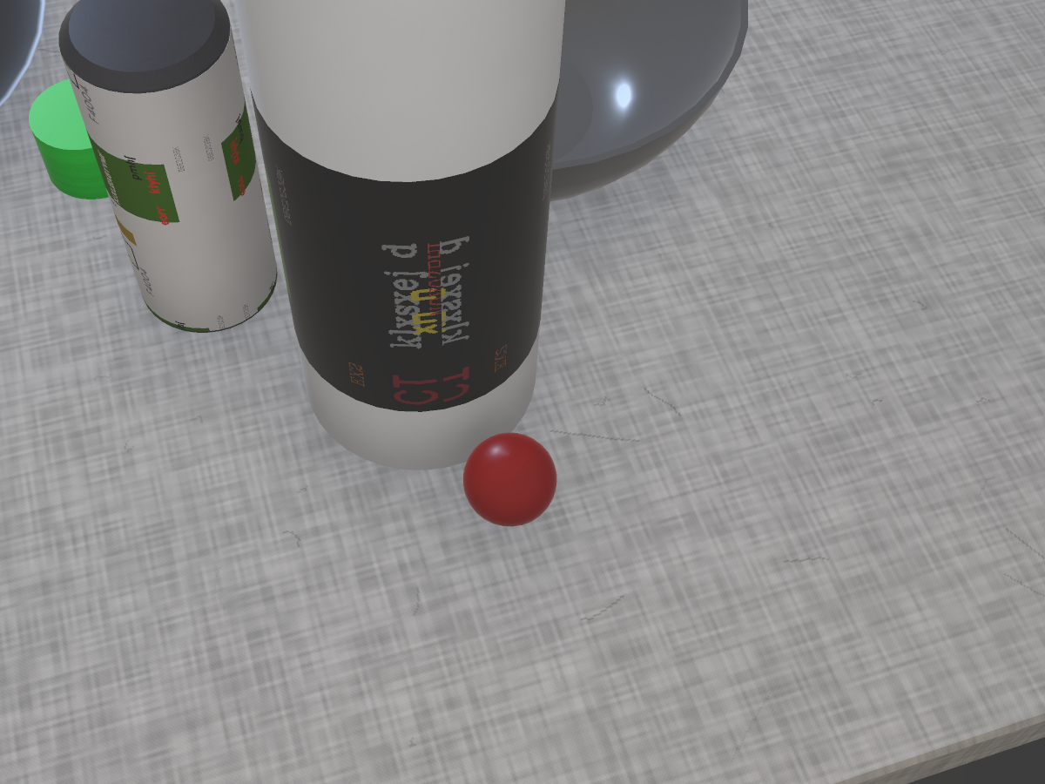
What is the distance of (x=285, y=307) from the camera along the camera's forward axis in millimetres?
524

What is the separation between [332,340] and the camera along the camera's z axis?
1.413 feet

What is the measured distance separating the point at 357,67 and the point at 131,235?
0.179m

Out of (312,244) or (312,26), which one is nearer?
(312,26)

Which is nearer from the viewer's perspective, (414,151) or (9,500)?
(414,151)

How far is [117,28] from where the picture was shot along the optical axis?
0.414m

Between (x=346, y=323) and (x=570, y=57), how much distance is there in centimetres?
23.6

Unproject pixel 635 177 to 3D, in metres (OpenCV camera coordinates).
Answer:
(0.048, -0.091, 0.568)

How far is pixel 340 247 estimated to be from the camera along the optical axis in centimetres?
38.5

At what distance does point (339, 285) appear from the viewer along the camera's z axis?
1.317ft

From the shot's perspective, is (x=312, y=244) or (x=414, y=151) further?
(x=312, y=244)

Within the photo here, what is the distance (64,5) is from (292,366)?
23.2 cm

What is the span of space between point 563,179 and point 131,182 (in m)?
0.152

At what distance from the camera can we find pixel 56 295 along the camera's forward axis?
0.523 metres

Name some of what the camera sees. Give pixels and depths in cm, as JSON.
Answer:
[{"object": "ball", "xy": [509, 479], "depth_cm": 45.0}]

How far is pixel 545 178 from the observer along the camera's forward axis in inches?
15.64

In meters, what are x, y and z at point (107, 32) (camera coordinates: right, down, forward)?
(-0.128, -0.111, 0.413)

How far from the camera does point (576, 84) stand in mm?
591
